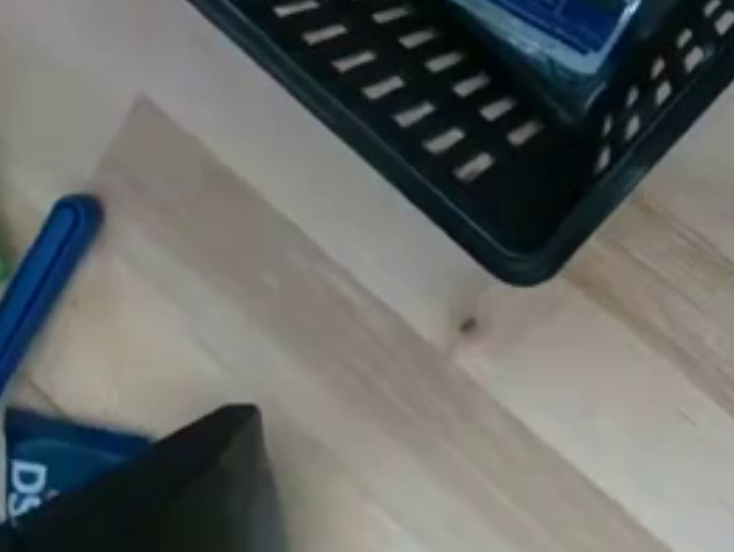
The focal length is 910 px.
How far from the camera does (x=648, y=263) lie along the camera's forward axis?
18.6 cm

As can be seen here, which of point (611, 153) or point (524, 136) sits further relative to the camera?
point (524, 136)

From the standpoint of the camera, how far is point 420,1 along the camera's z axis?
187mm

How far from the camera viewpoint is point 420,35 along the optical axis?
179 millimetres

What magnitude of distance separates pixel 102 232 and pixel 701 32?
155mm

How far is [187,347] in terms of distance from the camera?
9.33 inches

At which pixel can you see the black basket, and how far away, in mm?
(518, 130), 171 mm

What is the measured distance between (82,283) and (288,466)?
0.07m

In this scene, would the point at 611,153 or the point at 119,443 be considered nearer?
the point at 611,153

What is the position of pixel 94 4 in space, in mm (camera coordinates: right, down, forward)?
(-62, -63, 223)

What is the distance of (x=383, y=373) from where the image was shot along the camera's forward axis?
21.7 centimetres

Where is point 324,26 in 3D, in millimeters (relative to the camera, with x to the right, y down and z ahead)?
(-7, -43, 161)

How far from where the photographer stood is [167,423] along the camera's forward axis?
0.805 feet

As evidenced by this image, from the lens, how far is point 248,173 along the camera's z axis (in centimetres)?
21.8

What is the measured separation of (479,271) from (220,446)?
0.375 ft

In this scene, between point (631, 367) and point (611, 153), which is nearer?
point (611, 153)

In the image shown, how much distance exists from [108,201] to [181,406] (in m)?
0.06

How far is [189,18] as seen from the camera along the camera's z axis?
0.702 feet
